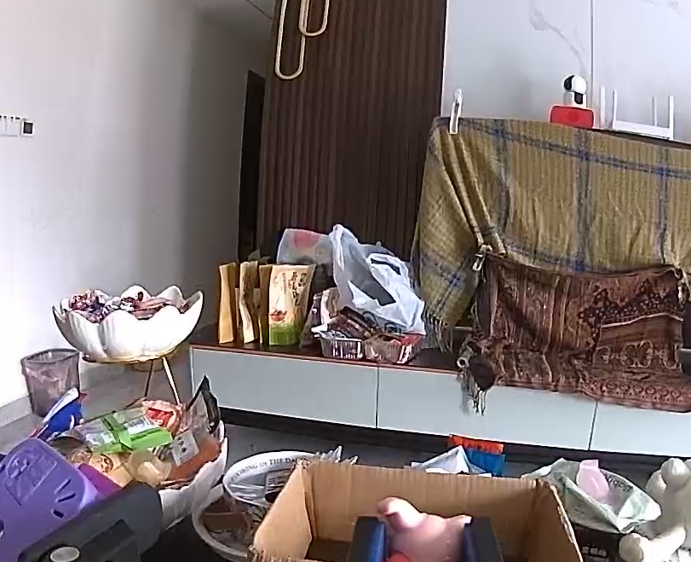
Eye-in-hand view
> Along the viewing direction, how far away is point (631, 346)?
149 cm
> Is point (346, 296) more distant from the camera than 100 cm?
Yes
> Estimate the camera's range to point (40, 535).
11 cm
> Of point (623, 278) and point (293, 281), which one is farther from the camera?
Point (293, 281)
